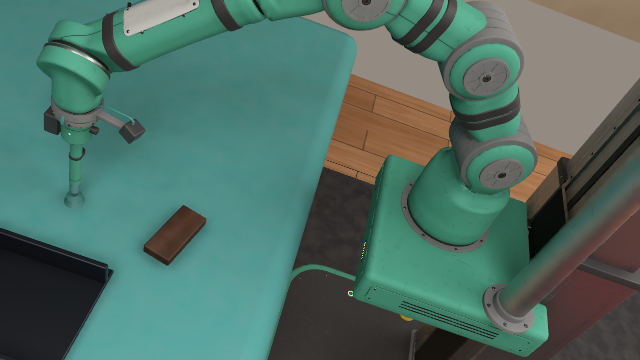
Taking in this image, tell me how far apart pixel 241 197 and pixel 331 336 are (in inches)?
23.33

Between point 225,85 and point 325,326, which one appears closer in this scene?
point 225,85

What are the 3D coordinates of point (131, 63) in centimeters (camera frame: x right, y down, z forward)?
(-24.1, -14.9, 75.7)

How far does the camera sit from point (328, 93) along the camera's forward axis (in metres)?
1.378

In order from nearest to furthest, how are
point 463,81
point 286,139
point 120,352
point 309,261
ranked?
1. point 463,81
2. point 120,352
3. point 286,139
4. point 309,261

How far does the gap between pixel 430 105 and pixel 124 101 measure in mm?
1856

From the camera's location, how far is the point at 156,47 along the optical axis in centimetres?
74.0

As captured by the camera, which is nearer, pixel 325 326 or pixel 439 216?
pixel 439 216

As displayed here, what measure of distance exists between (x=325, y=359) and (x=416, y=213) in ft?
2.005

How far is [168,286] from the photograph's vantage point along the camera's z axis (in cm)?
94.0

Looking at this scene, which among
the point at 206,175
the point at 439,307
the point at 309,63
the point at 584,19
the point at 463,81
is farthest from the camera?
the point at 584,19

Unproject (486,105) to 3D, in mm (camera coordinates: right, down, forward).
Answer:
(235, -105, 839)

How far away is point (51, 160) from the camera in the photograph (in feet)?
3.402

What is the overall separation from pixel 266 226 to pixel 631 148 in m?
0.607

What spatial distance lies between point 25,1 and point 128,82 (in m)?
0.323

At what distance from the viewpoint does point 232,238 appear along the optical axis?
1034 mm

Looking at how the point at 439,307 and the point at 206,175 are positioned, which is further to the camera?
the point at 206,175

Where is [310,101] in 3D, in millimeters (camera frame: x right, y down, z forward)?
(-21, -177, 1339)

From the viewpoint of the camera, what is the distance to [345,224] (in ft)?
7.023

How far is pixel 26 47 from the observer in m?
1.203

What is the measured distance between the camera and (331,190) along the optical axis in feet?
7.324

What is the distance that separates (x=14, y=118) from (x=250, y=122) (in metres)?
0.440

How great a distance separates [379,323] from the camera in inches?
62.75
